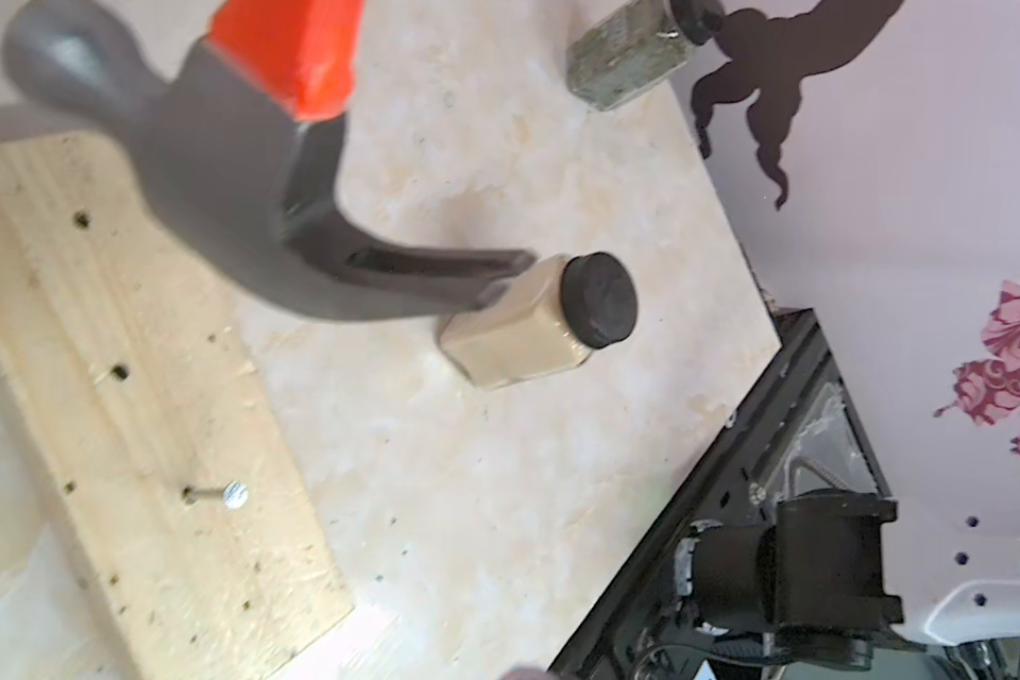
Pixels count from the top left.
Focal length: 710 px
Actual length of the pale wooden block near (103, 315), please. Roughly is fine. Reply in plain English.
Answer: It comes to about 199 millimetres.
